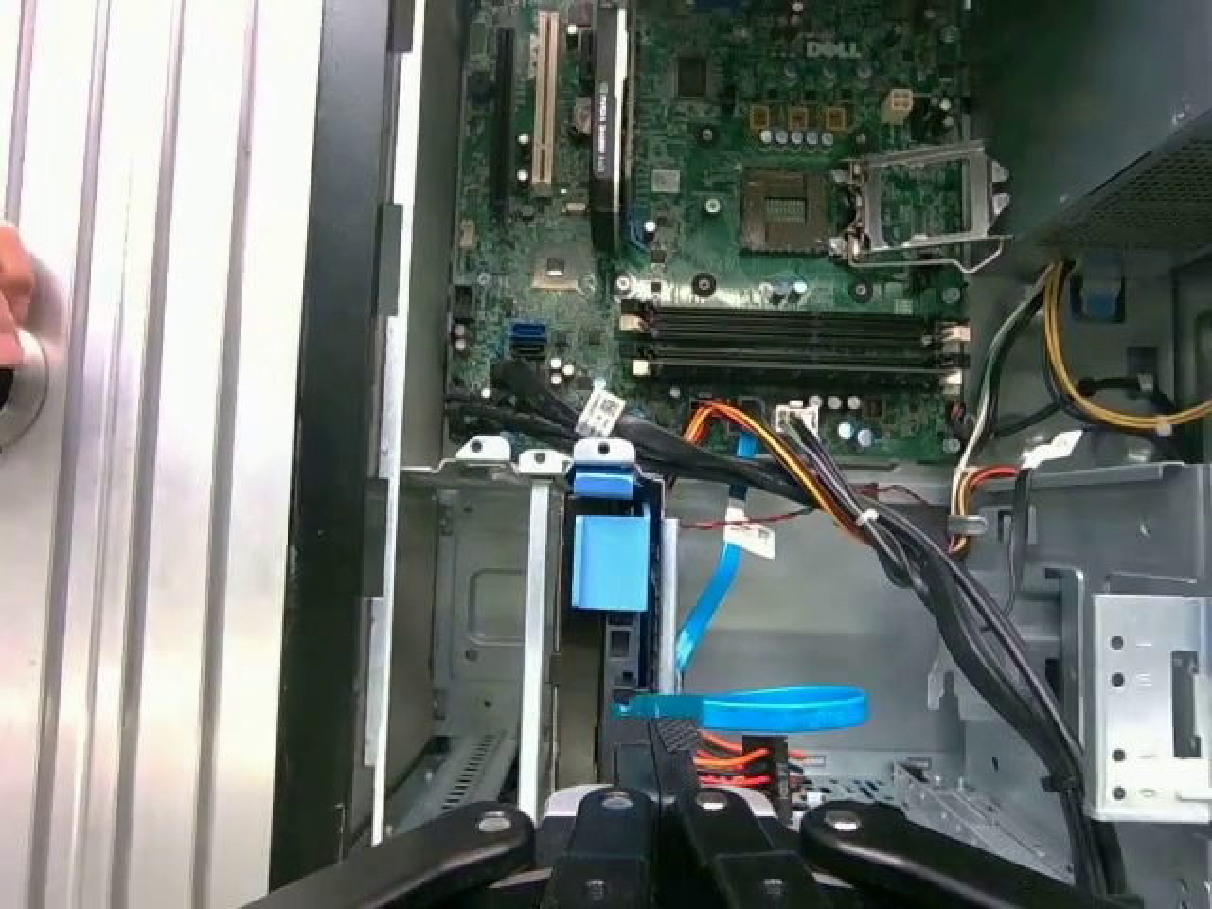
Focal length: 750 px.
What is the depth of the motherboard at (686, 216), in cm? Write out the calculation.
Real span ~ 24.3 cm
Edges: (458, 202), (970, 234)
Apparent span = sqrt((970 - 458)**2 + (234 - 202)**2) = 513 px
Distance from the camera = focal length * real span / apparent span = 750 * 24.3 / 513 = 35.5 cm
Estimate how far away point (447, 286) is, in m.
0.356
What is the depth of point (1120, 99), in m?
0.259
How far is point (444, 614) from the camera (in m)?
0.361
